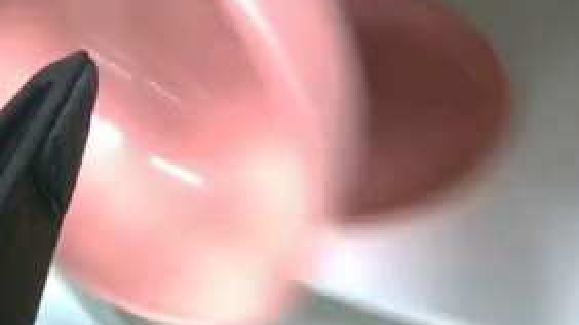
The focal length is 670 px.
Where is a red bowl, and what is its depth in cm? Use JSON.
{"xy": [432, 107], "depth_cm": 36.2}
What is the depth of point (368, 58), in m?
0.387
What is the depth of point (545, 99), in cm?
35.9
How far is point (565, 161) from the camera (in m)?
0.335
